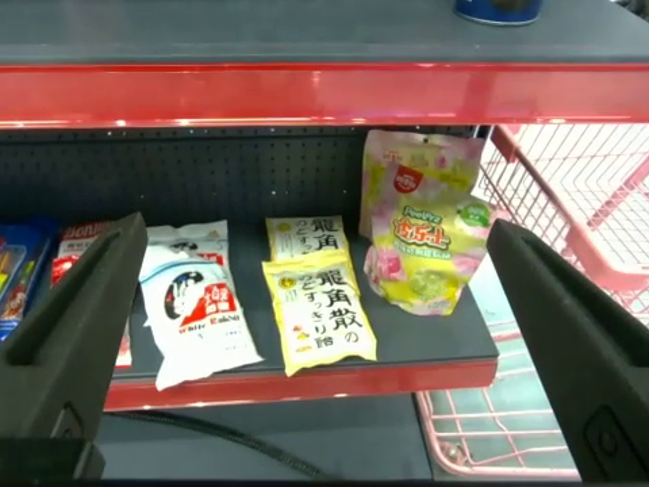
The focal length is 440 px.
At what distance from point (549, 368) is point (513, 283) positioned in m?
0.03

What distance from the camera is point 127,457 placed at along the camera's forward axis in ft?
2.28

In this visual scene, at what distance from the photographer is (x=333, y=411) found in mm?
791

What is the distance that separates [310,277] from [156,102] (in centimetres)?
34.9

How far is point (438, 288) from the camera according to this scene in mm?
545

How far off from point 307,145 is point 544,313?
50.1cm

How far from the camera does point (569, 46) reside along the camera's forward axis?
0.958 ft

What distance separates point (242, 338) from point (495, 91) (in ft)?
1.17

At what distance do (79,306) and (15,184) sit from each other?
608 mm

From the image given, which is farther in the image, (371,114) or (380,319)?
(380,319)

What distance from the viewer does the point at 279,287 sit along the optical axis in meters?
0.56

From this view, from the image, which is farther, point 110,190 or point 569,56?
point 110,190

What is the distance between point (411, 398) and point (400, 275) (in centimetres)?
38.0

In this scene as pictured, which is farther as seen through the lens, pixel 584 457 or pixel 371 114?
pixel 371 114

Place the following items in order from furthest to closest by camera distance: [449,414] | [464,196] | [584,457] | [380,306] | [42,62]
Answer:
[449,414] > [380,306] > [464,196] > [42,62] > [584,457]

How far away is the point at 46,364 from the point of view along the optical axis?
7.5cm

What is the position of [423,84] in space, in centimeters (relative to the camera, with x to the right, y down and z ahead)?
(5.8, -9.4, 27.0)

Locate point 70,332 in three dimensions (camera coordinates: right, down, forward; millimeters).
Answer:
(-49, 17, 82)

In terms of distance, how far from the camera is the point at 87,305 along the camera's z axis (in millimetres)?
89

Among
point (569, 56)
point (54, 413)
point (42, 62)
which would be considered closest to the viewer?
point (54, 413)

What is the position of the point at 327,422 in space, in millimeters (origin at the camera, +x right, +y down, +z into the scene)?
(5, 313, 773)

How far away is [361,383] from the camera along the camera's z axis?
51.7 cm

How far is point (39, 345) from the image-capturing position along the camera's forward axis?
8.0cm
